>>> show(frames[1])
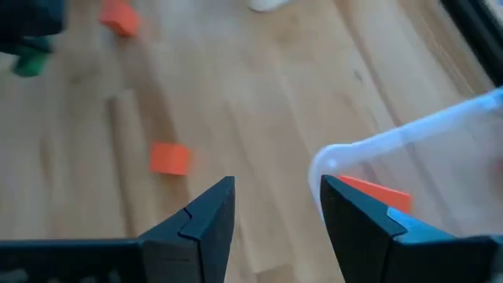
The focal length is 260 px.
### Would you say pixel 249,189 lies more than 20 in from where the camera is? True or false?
False

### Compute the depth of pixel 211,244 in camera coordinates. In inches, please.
Estimated at 2.7 in.

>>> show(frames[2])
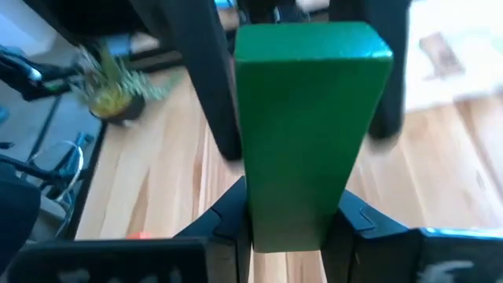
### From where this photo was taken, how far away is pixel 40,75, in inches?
I'd estimate 25.4 in.

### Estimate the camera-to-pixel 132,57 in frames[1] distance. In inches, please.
Somewhere near 13.3 in.

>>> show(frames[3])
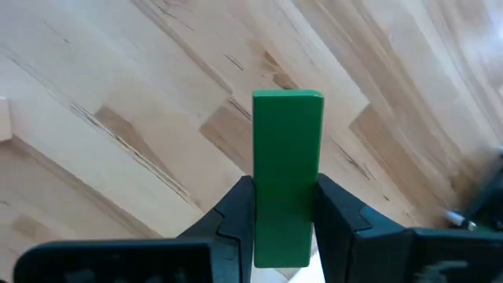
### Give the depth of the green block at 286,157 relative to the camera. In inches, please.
Depth: 3.6 in.

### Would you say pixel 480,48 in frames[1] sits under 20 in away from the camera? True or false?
True

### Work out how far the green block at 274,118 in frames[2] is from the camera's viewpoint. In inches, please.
About 2.1 in.

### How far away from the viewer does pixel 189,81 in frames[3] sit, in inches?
Around 8.1 in.

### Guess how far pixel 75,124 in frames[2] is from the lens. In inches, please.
Estimated at 81.0 in.

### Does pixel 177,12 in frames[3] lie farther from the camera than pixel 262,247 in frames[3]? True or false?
True

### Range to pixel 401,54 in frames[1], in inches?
10.7 in or so.

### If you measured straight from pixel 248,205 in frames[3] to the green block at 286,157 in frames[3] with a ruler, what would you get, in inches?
approx 0.9 in

